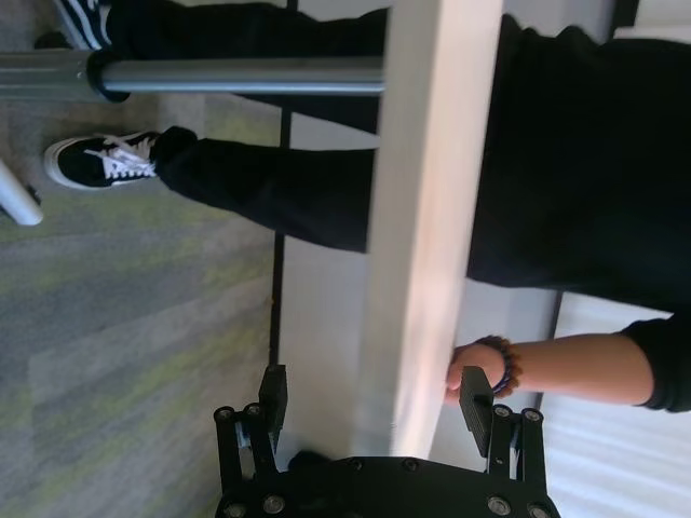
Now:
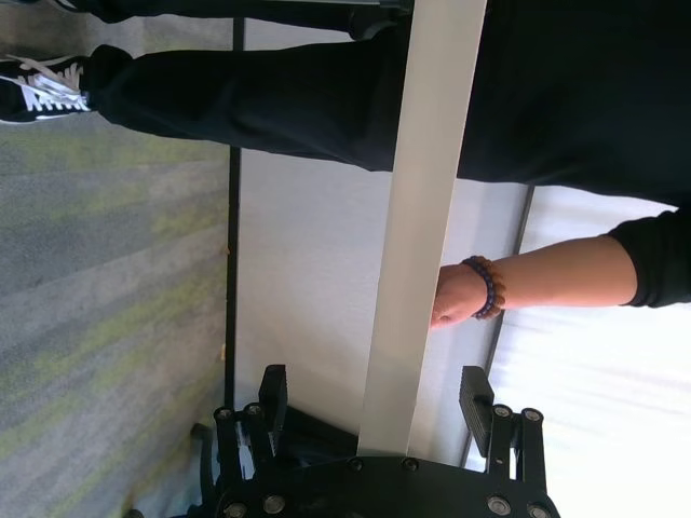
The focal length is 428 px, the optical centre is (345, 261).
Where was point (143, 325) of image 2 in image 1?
[190, 371]
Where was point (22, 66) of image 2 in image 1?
[105, 141]
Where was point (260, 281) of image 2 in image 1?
[302, 331]
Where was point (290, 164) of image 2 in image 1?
hidden
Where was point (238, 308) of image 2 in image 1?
[279, 357]
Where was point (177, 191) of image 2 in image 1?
[227, 245]
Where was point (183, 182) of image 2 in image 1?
[232, 237]
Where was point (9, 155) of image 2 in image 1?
[87, 216]
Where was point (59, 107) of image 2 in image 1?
[132, 174]
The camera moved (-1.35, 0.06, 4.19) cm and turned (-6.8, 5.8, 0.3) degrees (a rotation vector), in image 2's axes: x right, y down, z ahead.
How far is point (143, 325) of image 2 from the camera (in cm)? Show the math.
Same point in image 1: (190, 371)
Lens distortion: small
Corrected for the turn = (190, 371) rotated by (6.8, -5.8, -0.3) degrees = (144, 323)
Parallax in y = 323 − 325 = -2 px, too small to triangulate
Estimated depth ≈ 121.4 cm
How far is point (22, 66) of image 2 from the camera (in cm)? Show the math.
Same point in image 1: (105, 141)
Lens distortion: small
Corrected for the turn = (105, 141) rotated by (6.8, -5.8, -0.3) degrees = (31, 75)
Parallax in x = 31 − 22 = 9 px, too small to triangulate
Estimated depth ≈ 71.7 cm
